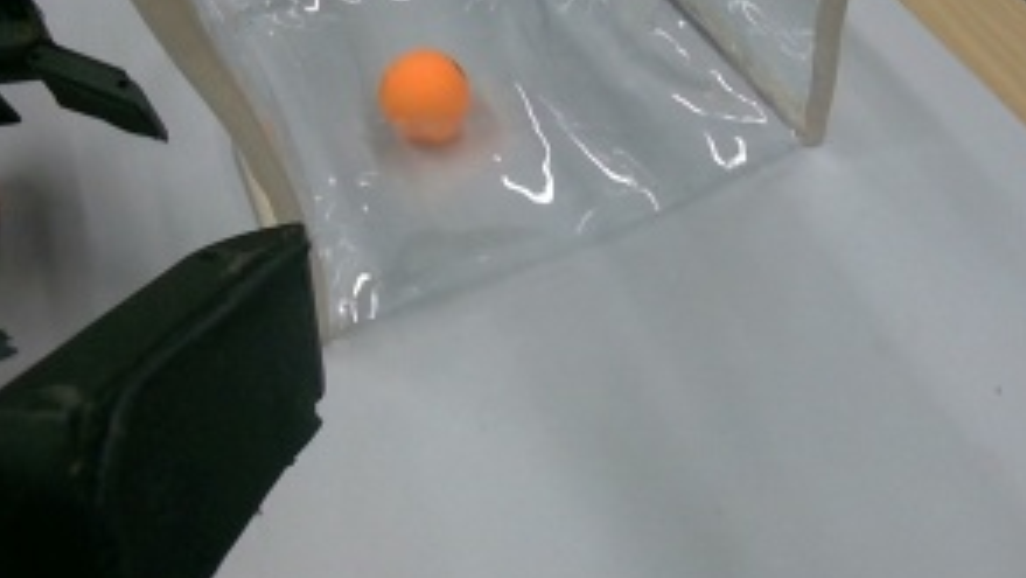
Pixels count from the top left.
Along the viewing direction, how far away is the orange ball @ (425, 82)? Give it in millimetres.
339 millimetres.

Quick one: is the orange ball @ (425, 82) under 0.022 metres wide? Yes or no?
No.

